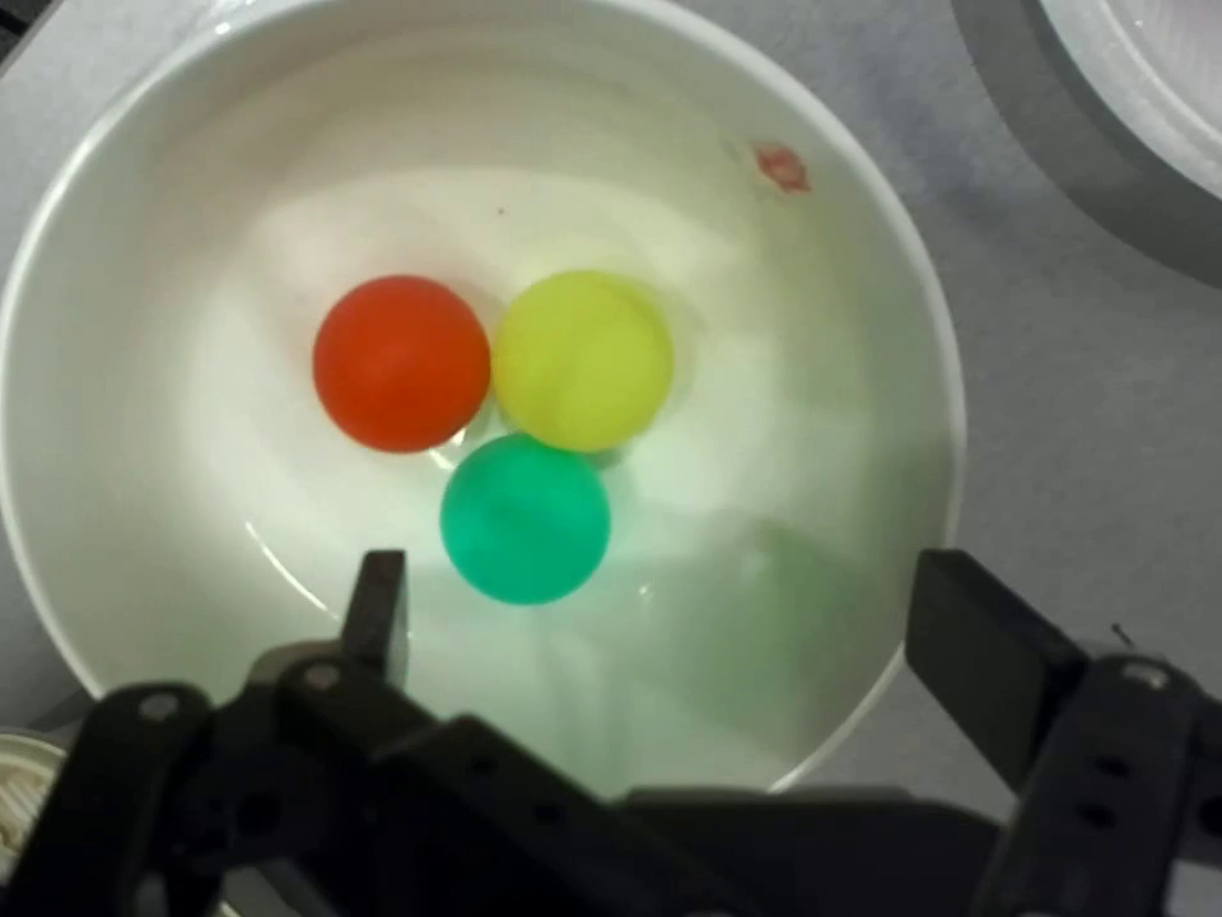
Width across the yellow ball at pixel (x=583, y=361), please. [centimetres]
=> The yellow ball at pixel (x=583, y=361): about 4.0 centimetres.
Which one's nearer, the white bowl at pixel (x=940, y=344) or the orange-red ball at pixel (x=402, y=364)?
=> The white bowl is closest.
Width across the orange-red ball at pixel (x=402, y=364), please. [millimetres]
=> I'd estimate 40 millimetres.
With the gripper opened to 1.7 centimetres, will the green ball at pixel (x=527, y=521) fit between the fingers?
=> No
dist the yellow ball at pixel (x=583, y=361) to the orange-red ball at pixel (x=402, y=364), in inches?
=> It comes to 1.5 inches.
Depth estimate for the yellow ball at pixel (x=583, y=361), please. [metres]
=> Its depth is about 0.200 metres.
